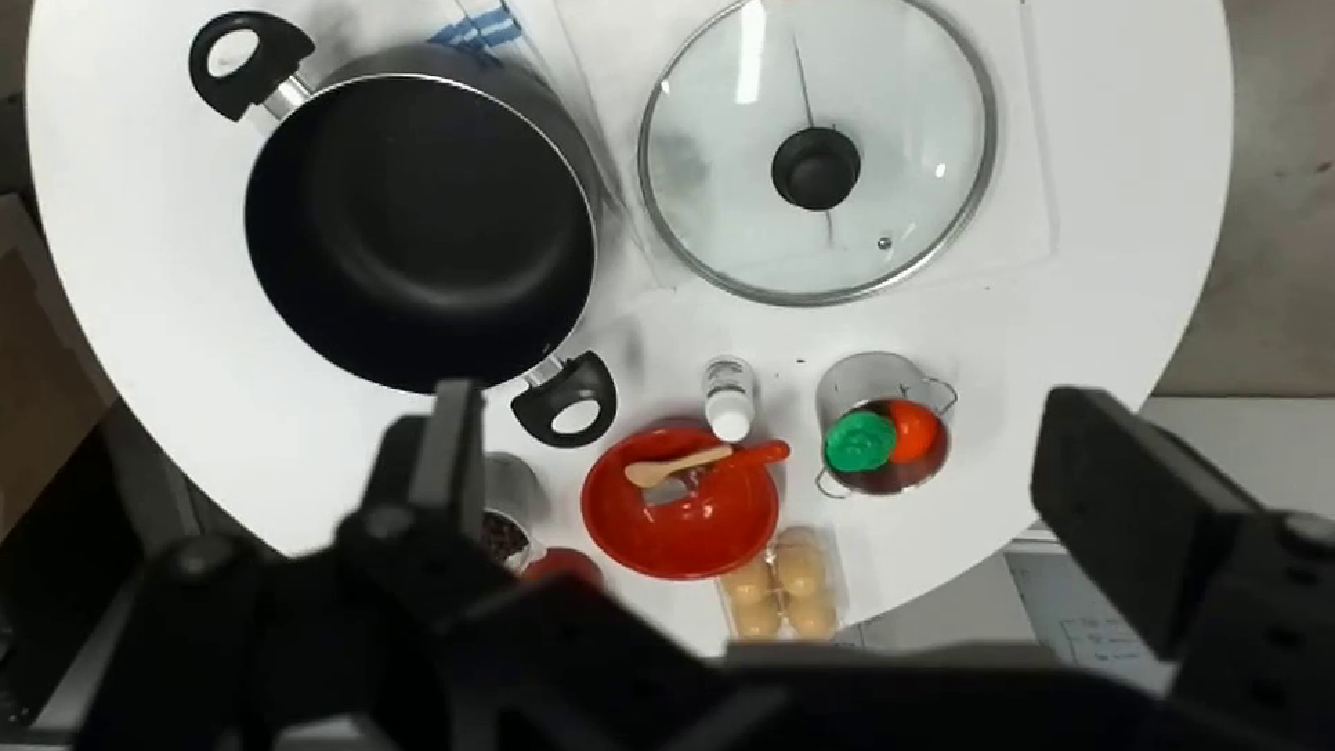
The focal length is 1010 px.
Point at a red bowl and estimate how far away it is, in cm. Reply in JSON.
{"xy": [683, 519], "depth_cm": 88.5}
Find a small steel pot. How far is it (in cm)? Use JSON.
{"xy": [876, 381], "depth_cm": 79.3}
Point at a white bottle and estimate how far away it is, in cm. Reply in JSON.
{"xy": [731, 400], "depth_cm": 78.3}
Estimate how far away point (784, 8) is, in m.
0.680
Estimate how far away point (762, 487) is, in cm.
84.6
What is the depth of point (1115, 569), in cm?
13.9
